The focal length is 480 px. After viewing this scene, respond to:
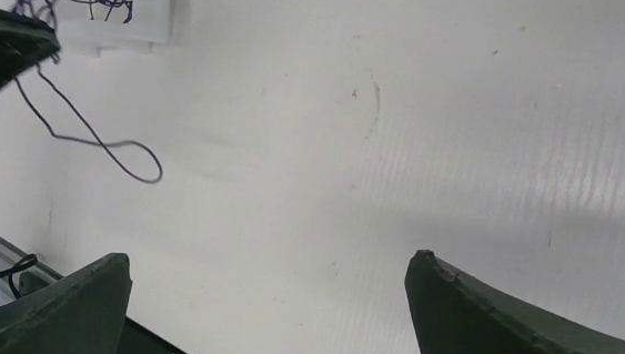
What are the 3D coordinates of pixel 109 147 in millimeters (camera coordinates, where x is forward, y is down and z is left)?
(476, -32, 210)

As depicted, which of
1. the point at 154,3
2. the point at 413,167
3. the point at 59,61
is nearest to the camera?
the point at 413,167

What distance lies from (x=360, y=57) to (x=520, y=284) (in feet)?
0.543

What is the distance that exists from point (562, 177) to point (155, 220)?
0.327 m

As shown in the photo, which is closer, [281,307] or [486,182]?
[486,182]

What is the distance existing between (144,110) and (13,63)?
0.190 meters

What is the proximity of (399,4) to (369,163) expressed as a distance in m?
0.098

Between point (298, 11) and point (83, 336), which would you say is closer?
point (83, 336)

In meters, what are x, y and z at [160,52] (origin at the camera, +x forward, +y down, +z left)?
(0.429, -0.113, 0.140)

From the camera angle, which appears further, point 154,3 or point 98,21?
point 98,21

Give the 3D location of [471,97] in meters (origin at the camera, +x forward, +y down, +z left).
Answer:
(0.276, -0.044, -0.086)

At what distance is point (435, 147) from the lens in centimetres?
28.7

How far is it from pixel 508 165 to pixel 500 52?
0.199 feet

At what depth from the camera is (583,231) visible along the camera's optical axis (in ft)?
0.803

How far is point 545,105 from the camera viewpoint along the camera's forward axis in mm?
256

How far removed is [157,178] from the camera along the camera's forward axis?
1.416ft

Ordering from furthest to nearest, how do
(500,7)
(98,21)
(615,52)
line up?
(98,21)
(500,7)
(615,52)

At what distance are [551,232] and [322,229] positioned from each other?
138 mm

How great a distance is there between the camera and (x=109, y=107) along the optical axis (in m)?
0.475

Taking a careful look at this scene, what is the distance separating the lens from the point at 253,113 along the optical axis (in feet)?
1.201

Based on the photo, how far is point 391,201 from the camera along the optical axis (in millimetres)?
302

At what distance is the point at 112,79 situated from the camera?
1.543ft

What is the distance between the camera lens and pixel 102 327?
0.117 m
